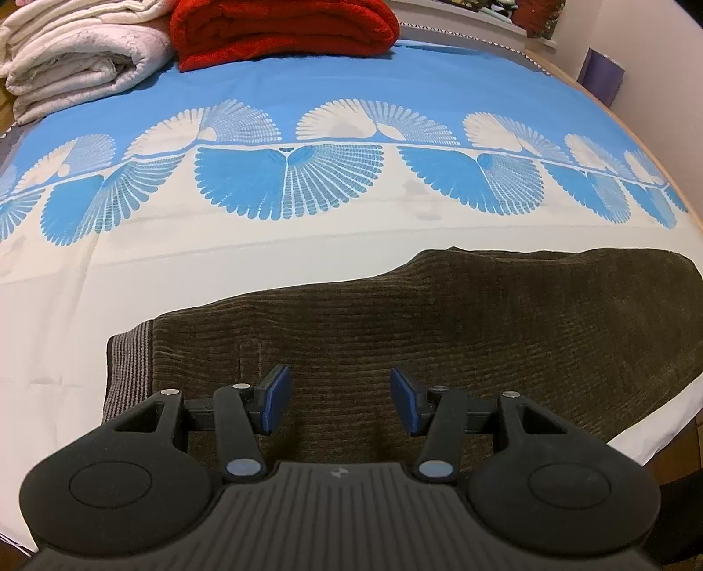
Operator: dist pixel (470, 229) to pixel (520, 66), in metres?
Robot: They're about 1.049m apart.
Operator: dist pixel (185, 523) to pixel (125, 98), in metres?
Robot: They're about 0.865m apart.
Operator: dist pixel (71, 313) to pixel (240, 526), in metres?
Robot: They're about 0.367m apart.
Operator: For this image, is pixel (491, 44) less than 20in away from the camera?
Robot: No
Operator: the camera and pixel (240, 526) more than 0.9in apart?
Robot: Yes
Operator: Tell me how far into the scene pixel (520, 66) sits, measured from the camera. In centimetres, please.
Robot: Depth: 86.5cm.
